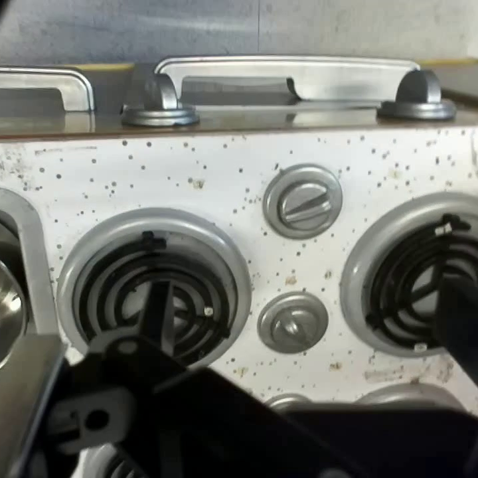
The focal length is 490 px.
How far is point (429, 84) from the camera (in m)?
0.335
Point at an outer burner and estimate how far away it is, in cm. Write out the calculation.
Position in the image: (151, 244)
Endpoints: (61, 274), (250, 294)
Apparent size = √((250 - 61)² + (294 - 274)²) = 190 px
Actual size ≈ 12.2 cm
Depth = focal length · actual size / apparent size = 490 · 12.2 / 190 = 31.5 cm
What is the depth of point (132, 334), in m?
0.117
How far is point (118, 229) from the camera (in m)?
0.296
